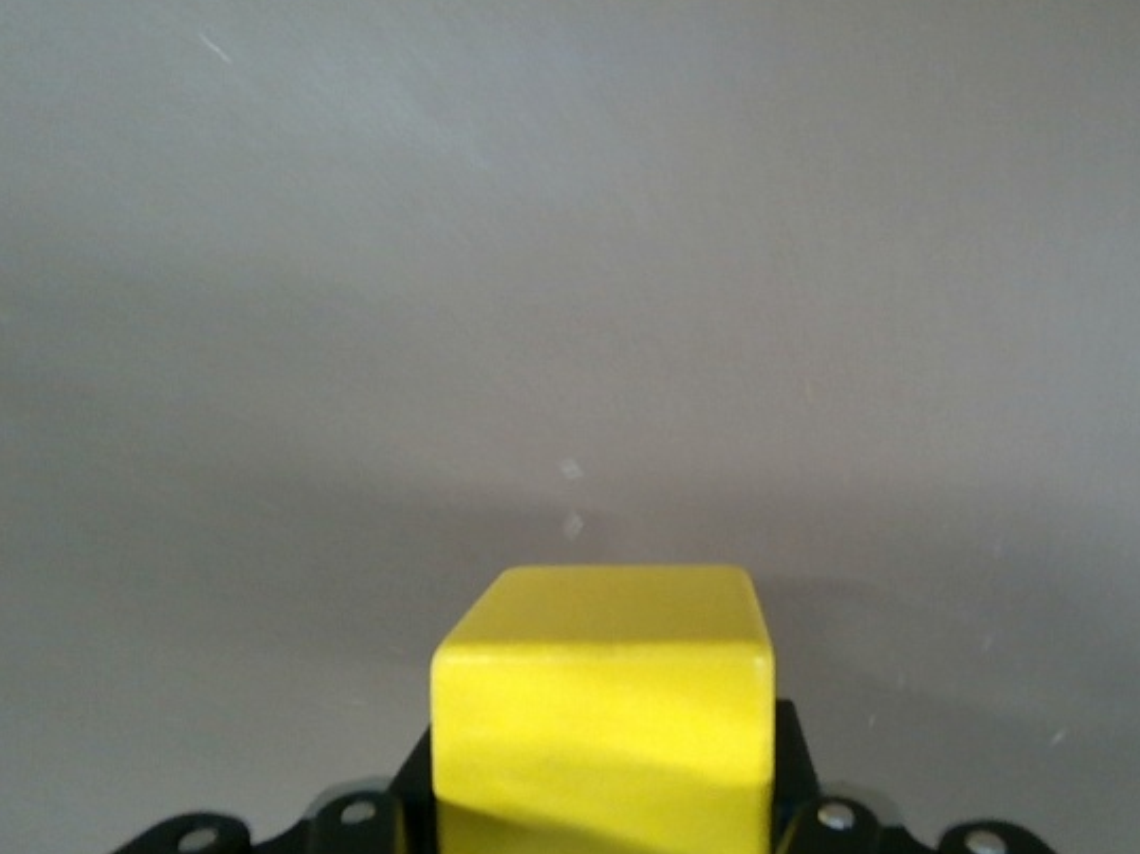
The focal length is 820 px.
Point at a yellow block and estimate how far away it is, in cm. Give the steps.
Location: (600, 717)
Endpoints: (435, 758), (772, 758)
Size in pixels = 772 - 435 = 337 px
True size ≈ 4.9 cm
Depth = focal length · true size / size in pixels = 820 · 4.9 / 337 = 11.9 cm
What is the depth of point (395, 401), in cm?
22.4
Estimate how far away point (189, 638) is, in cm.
23.7
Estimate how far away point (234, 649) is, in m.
0.24
